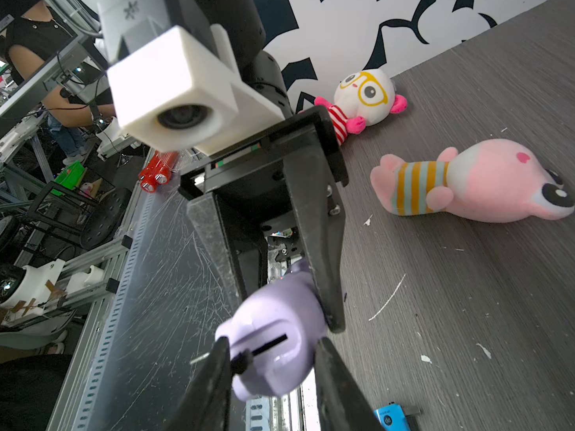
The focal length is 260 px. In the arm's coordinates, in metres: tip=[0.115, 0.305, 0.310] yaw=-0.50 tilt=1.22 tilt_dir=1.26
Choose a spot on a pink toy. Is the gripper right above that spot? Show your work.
Pink toy: pixel (491, 183)
Where the gripper would land: (282, 349)
Error right in the image ≈ 0.161 m
Error up in the image ≈ 0.185 m
Image right, in the arm's axes = (cos(yaw), sin(yaw)) = (cos(-0.50), sin(-0.50)) = (0.878, -0.479)
Image up, in the arm's axes = (-sin(yaw), cos(yaw)) = (0.479, 0.878)
Move = error right * image right + error up * image up = 0.161 * (0.878, -0.479) + 0.185 * (0.479, 0.878) = (0.230, 0.085) m
Target = tip + move = (0.115, 0.305) + (0.230, 0.085) = (0.345, 0.390) m
Length of the move = sqrt(0.230^2 + 0.085^2) = 0.245 m
Lined up (within 0.02 m)? 0.245 >= 0.02, so no
